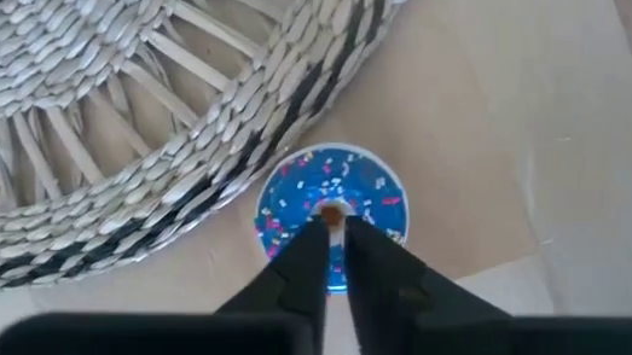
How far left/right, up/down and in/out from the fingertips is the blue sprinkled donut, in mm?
Head 2 millimeters to the left, 15 millimeters up and 12 millimeters forward.
